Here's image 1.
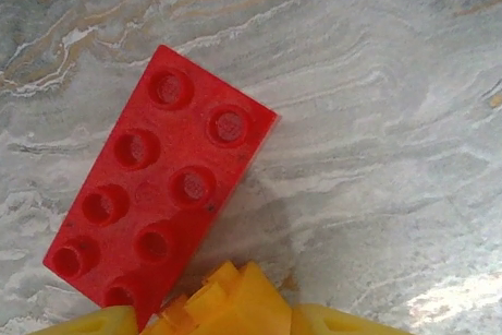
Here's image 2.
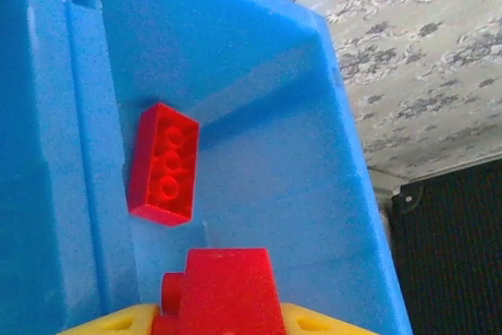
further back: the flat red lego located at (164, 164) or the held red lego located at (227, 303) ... the flat red lego
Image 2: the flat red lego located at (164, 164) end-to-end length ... 0.066 meters
